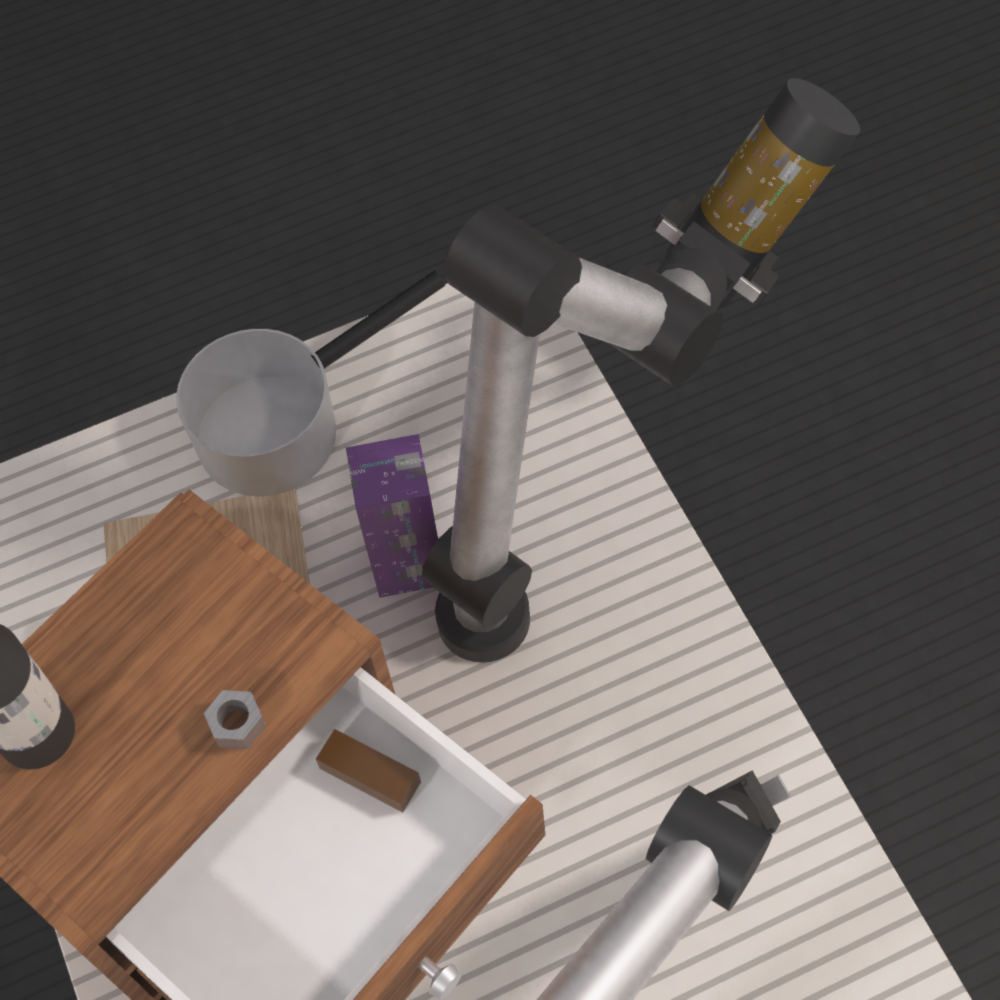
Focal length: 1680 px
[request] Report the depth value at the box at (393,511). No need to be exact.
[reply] It's roughly 1.7 meters from the lens.
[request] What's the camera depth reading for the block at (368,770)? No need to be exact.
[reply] Estimated at 1.3 meters.
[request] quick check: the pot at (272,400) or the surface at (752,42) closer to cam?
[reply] That's the pot at (272,400).
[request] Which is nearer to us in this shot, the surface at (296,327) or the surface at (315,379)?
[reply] The surface at (315,379) sits closer.
